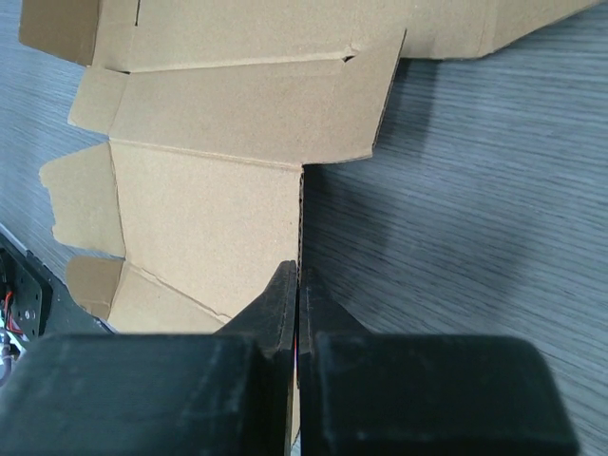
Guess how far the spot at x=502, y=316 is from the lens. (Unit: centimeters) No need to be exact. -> 13 cm
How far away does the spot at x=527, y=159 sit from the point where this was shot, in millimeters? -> 128 mm
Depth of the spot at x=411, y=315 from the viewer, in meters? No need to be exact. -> 0.15 m
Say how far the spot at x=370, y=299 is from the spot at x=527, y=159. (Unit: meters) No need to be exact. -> 0.08 m
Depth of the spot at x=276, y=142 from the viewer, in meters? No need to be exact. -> 0.17 m
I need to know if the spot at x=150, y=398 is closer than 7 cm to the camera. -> yep
